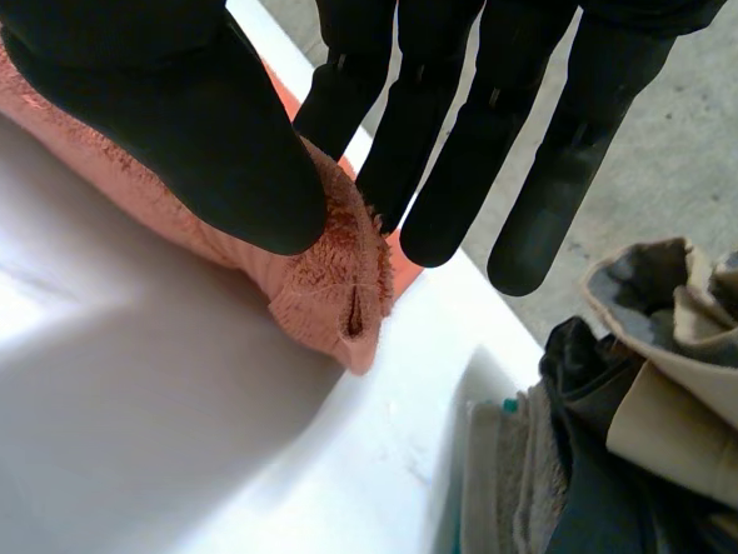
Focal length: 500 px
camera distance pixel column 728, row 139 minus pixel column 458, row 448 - 185 mm
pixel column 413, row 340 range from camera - 365 mm
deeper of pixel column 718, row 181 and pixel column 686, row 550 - pixel column 718, row 181
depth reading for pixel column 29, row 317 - 168 mm
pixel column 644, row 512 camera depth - 175 mm
